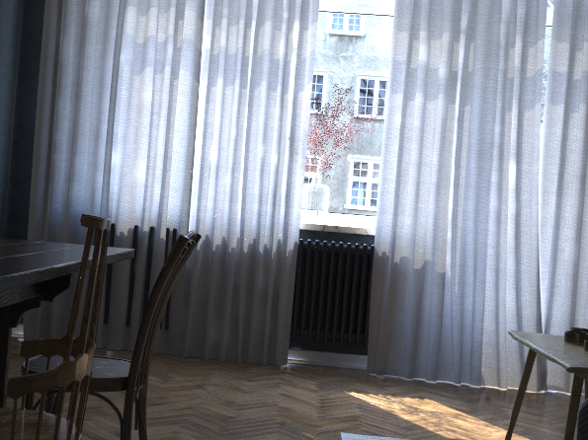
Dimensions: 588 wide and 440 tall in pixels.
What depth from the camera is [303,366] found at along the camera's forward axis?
513 centimetres

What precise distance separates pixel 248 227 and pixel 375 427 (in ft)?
5.36

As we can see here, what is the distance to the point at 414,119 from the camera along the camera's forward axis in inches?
199

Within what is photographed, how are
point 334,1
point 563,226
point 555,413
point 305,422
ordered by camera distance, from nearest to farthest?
point 305,422 → point 555,413 → point 563,226 → point 334,1

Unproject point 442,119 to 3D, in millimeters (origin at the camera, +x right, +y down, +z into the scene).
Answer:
(841, -572, 5051)

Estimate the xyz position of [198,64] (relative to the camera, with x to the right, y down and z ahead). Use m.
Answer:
(-0.55, -0.90, 5.04)

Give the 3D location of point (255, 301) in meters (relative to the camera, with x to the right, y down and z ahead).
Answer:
(-0.22, 0.47, 5.03)

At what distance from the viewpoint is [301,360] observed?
523 centimetres

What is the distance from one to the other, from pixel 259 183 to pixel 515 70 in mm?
1587

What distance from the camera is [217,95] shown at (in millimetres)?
5070

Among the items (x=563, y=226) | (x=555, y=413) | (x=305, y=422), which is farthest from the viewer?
(x=563, y=226)

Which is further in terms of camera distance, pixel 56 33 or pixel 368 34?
pixel 368 34

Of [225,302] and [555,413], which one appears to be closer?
[555,413]

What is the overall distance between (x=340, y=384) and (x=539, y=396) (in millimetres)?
1110

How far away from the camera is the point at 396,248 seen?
5.02m

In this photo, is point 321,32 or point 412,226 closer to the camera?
point 412,226

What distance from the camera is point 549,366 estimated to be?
16.6 feet

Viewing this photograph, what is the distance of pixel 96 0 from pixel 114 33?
0.22 m

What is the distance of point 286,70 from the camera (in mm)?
5005

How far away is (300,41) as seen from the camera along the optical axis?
5018 millimetres

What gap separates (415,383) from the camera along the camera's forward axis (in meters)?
4.92

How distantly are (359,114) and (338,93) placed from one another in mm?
527

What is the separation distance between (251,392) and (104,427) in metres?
1.06
